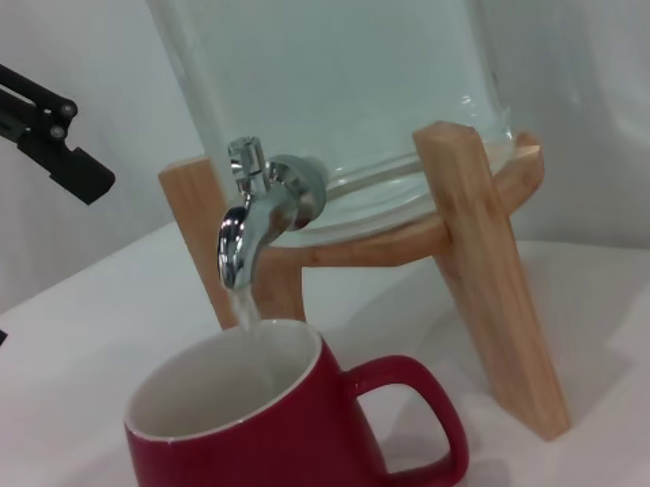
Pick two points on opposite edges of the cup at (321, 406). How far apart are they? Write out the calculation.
True span ≈ 12.5 cm
Endpoints: (128, 406), (452, 406)
Span in the image = 452 - 128 = 324 px
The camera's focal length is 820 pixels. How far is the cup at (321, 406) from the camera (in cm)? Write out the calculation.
Distance from the camera = focal length · true span / span in the image = 820 · 12.5 / 324 = 31.6 cm
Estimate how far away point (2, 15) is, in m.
0.940
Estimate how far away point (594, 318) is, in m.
0.441
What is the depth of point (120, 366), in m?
0.590
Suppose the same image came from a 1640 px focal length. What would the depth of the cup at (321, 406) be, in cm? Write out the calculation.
Distance from the camera = focal length · true span / span in the image = 1640 · 12.5 / 324 = 63.3 cm
